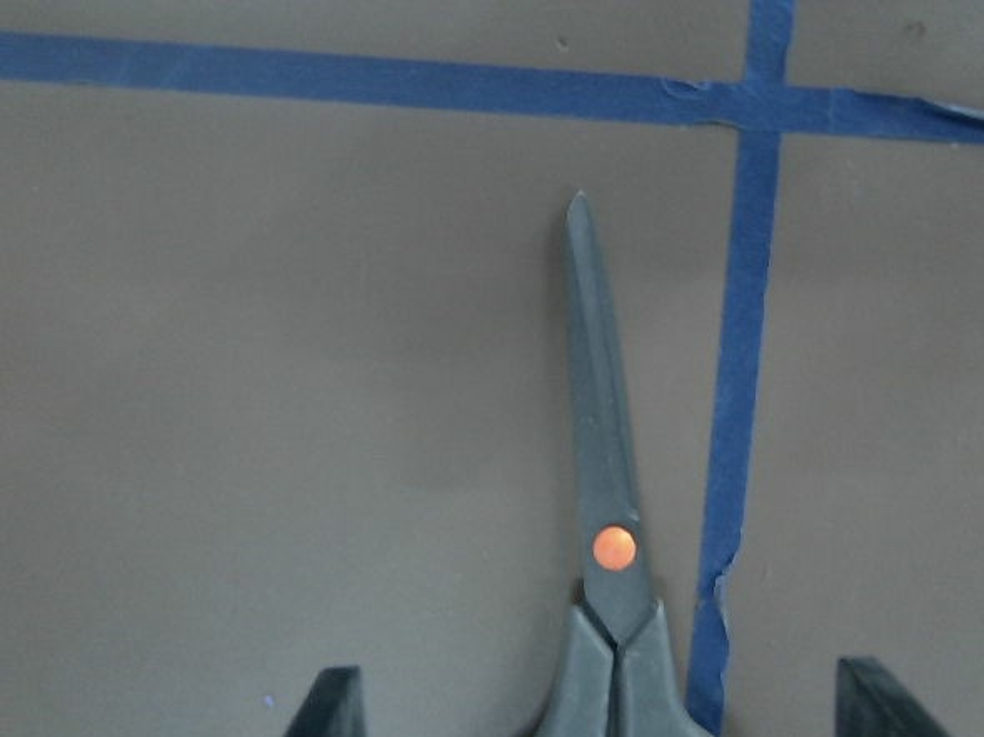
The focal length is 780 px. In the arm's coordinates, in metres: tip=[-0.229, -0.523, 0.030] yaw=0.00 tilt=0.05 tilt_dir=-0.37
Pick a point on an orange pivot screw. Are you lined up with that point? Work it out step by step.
Orange pivot screw: at (612, 546)
Spot straight below the gripper: (583, 633)
Error right in the image: about 0.008 m
Error up in the image: about 0.021 m
Image right, in the arm's axes = (cos(yaw), sin(yaw)) = (cos(0.00), sin(0.00)) = (1.000, 0.000)
Image up, in the arm's axes = (-sin(yaw), cos(yaw)) = (0.000, 1.000)
Move = error right * image right + error up * image up = 0.008 * (1.000, 0.000) + 0.021 * (0.000, 1.000) = (0.008, 0.021) m
Goal = tip + move = (-0.229, -0.523) + (0.008, 0.021) = (-0.221, -0.502) m
Distance to move = sqrt(0.008^2 + 0.021^2) = 0.022 m
Lined up (within 0.02 m)? 0.022 >= 0.02, so no
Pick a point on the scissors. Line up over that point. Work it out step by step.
Scissors: at (617, 729)
Spot straight below the gripper: (583, 633)
Error right in the image: about 0.009 m
Error up in the image: about -0.026 m
Image right, in the arm's axes = (cos(yaw), sin(yaw)) = (cos(0.00), sin(0.00)) = (1.000, 0.000)
Image up, in the arm's axes = (-sin(yaw), cos(yaw)) = (0.000, 1.000)
Move = error right * image right + error up * image up = 0.009 * (1.000, 0.000) + (-0.026) * (0.000, 1.000) = (0.009, -0.026) m
Goal = tip + move = (-0.229, -0.523) + (0.009, -0.026) = (-0.220, -0.549) m
Distance to move = sqrt(0.009^2 + (-0.026)^2) = 0.028 m
Lined up to begin with (within 0.02 m)? 0.028 >= 0.02, so no
